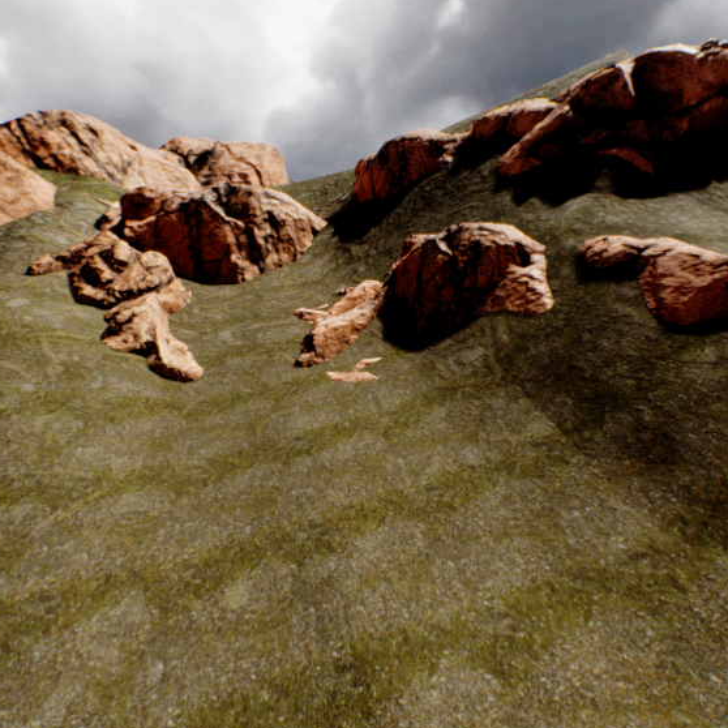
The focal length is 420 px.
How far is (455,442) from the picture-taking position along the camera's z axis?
38.5 feet

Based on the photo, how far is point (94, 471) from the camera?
12.0m

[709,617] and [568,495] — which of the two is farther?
[568,495]

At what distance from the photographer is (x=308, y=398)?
14.5 metres

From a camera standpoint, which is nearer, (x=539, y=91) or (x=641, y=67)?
(x=641, y=67)

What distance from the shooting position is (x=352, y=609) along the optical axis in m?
8.36

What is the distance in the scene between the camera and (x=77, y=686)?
7.93 m

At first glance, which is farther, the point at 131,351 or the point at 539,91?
the point at 539,91

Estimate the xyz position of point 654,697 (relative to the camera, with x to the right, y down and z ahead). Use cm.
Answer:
(457, 523, 688)

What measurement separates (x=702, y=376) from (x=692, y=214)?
325 inches

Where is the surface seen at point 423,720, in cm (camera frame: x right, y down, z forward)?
(93, 562, 683)

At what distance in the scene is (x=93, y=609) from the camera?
9.02 metres

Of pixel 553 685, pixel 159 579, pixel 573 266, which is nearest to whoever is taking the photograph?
pixel 553 685

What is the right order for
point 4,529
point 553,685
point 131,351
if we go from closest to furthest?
1. point 553,685
2. point 4,529
3. point 131,351

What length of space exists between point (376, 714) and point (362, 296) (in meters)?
15.5

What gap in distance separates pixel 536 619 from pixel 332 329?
38.6 feet

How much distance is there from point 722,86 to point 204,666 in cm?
2584

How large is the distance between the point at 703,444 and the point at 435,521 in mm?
6122

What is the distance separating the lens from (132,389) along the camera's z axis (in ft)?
48.6

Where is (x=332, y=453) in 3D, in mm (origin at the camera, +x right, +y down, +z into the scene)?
(-933, 2551, 12122)

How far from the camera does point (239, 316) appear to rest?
67.0 ft

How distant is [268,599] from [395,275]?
13567 millimetres

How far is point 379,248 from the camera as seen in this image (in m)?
23.3
